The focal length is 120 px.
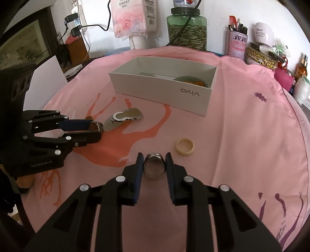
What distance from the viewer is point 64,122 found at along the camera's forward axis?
136mm

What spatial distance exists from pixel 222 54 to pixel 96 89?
41.0cm

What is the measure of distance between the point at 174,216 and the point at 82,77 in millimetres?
450

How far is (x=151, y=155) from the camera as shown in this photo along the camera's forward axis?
0.399 feet

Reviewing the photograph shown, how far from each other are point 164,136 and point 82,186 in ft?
0.360

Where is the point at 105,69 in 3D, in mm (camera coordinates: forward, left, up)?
(342, 162, 194)

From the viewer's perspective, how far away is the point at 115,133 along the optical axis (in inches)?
6.42

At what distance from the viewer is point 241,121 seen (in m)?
0.143

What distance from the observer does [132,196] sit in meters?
0.064

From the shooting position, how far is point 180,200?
2.46 inches

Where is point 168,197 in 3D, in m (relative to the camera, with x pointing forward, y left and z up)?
(0.102, -0.014, -0.069)

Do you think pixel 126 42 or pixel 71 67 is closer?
pixel 126 42

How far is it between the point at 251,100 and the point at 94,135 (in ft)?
0.911

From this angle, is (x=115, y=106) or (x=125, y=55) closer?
(x=115, y=106)

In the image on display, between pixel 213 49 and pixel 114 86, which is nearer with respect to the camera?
pixel 114 86

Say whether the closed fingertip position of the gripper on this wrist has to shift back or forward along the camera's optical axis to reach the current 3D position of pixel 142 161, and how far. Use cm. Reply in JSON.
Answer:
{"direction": "back", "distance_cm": 2.2}

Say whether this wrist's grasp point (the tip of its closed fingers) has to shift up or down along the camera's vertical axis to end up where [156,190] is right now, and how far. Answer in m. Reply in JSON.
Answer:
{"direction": "down", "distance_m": 0.027}

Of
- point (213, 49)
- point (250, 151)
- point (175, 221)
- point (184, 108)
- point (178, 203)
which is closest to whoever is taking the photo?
point (178, 203)

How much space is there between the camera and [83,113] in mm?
208

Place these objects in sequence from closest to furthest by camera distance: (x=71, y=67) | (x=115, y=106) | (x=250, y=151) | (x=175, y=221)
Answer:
(x=175, y=221) < (x=250, y=151) < (x=115, y=106) < (x=71, y=67)

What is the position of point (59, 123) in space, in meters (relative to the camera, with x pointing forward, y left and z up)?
(0.132, 0.136, 0.005)

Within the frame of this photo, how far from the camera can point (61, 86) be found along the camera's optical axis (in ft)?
1.019

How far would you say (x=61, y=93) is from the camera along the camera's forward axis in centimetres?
29.5

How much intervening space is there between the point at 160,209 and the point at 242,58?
400 mm

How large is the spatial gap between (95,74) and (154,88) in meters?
0.275

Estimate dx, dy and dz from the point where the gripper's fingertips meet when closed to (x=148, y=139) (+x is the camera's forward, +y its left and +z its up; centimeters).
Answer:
(2.1, 0.8, 2.1)

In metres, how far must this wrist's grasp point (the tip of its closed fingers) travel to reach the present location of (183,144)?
0.038
